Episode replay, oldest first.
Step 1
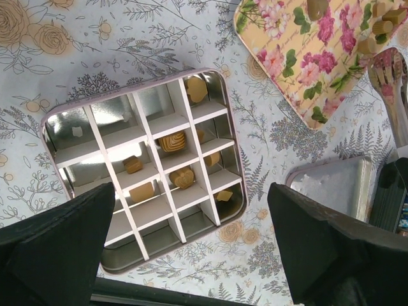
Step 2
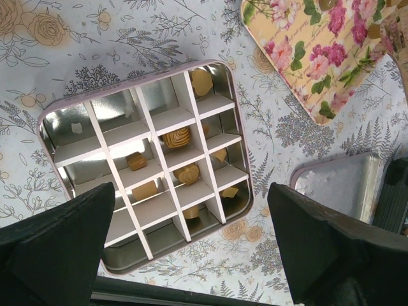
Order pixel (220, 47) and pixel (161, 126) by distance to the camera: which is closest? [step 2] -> pixel (161, 126)
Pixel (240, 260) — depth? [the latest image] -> approximately 0.424 metres
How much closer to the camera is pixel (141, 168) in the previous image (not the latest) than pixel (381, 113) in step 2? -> 0.167 metres
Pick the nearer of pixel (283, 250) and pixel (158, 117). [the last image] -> pixel (283, 250)
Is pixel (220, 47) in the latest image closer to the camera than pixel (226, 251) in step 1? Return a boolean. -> true
